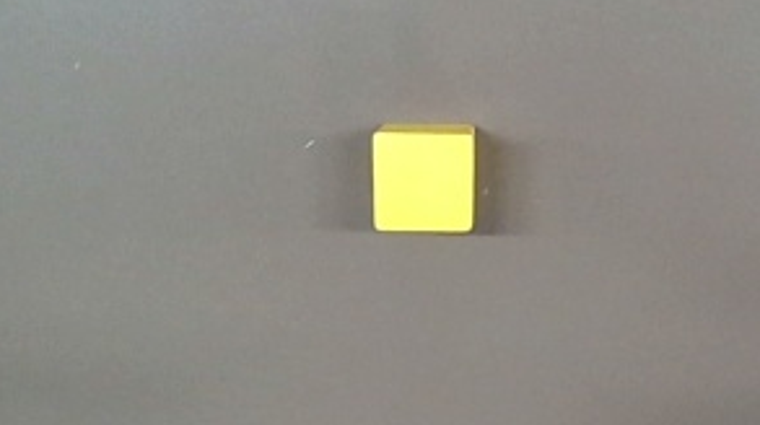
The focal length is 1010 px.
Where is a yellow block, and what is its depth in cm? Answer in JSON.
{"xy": [421, 161], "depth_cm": 49.7}
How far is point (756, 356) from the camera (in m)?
0.574
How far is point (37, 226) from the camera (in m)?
0.561
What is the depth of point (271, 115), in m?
0.543
